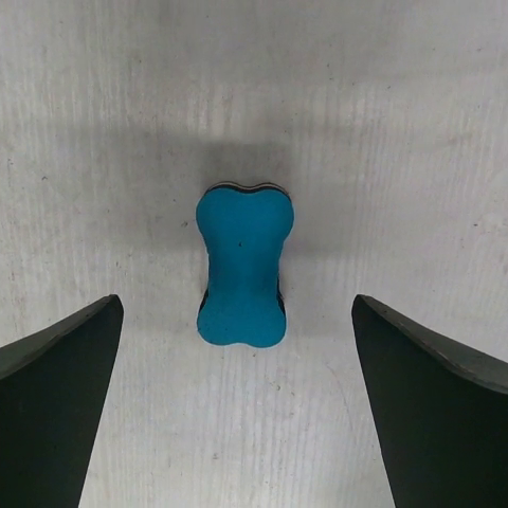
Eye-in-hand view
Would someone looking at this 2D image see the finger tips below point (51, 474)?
no
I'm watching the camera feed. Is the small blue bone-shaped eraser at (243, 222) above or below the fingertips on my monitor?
above
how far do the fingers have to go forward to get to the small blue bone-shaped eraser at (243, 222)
3.4 centimetres
